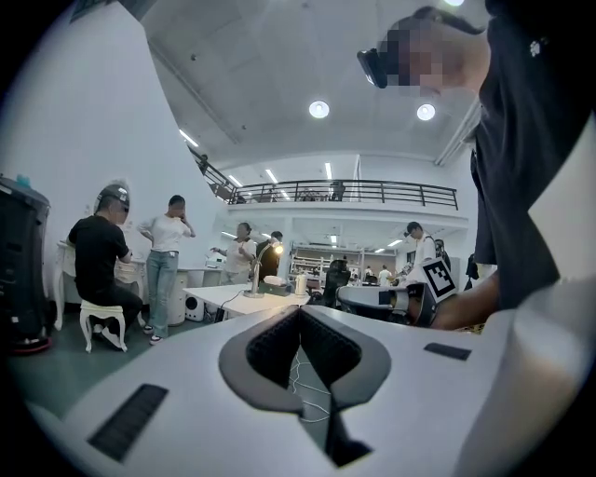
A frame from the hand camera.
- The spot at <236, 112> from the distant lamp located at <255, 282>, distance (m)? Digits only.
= 6.1
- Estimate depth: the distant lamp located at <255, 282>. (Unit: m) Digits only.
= 1.0
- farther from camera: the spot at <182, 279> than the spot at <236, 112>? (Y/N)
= N
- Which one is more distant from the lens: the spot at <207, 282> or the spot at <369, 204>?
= spot at <369, 204>
